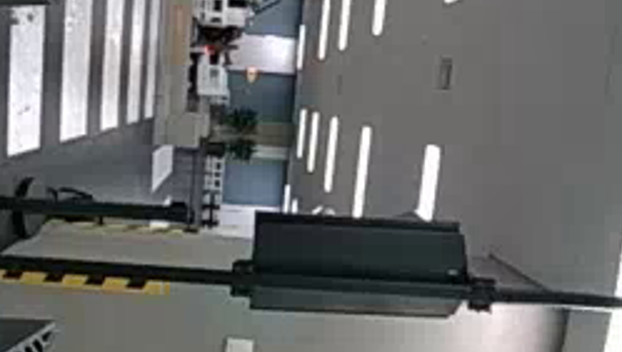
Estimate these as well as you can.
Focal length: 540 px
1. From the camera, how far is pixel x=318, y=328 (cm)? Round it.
It's 257 centimetres away.
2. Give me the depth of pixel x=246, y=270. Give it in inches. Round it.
About 69 inches from the camera.
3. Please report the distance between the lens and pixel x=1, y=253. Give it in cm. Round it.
248 centimetres.
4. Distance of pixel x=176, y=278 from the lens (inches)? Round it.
About 66 inches from the camera.
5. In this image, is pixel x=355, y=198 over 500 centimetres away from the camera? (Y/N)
Y
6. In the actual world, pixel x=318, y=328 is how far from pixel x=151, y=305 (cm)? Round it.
Estimated: 79 centimetres.
